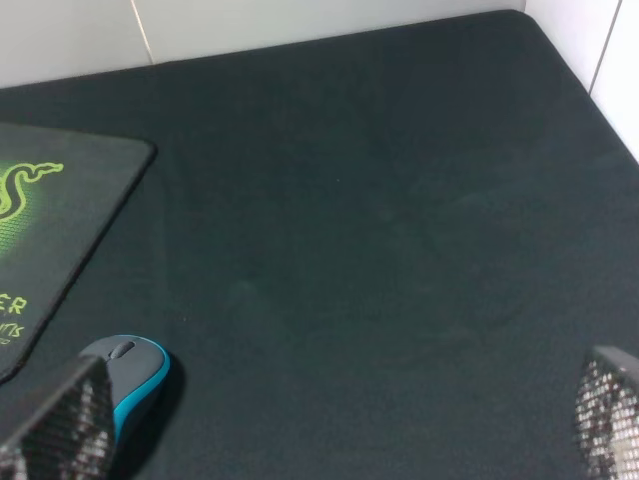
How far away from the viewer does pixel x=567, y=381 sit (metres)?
0.378 metres.
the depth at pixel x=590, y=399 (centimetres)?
12.5 centimetres.
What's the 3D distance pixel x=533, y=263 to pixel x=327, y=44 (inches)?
13.3 inches.
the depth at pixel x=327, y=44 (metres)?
0.642 metres.
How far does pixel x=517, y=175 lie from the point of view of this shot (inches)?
19.4 inches.
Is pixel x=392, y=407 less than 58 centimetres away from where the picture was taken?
Yes.
